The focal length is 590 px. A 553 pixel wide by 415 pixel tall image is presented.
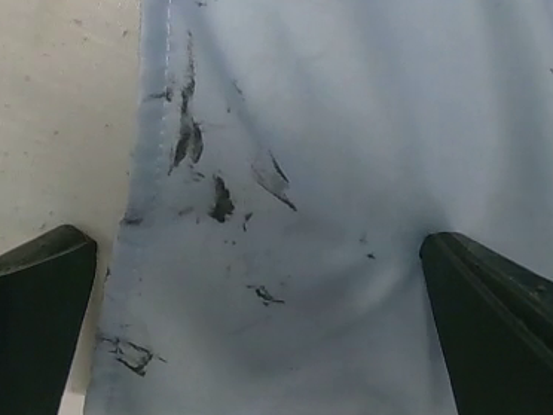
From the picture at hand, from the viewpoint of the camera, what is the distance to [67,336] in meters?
0.128

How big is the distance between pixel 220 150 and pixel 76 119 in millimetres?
32

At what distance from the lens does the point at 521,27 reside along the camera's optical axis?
0.128 meters

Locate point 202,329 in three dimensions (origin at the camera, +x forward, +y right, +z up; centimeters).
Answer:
(14.2, -1.8, -2.9)

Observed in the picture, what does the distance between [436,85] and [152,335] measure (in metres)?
0.088

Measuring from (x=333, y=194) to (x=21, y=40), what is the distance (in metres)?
0.076

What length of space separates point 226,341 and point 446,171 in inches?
2.60

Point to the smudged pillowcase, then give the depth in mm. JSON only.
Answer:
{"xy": [434, 21], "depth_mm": 126}

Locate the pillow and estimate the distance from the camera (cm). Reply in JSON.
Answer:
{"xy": [287, 110], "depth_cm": 12.7}

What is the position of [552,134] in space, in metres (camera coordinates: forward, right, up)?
(0.136, 0.064, 0.017)

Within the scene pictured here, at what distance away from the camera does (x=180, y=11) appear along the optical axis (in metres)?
0.121

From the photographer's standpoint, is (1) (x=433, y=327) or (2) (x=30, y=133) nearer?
(2) (x=30, y=133)

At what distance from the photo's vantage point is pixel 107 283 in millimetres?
136

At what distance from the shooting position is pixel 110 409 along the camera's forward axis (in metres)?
0.145

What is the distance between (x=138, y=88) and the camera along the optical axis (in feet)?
0.406

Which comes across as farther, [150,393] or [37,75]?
[150,393]

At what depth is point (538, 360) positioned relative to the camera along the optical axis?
89 mm

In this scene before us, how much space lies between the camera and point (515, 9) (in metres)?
0.126
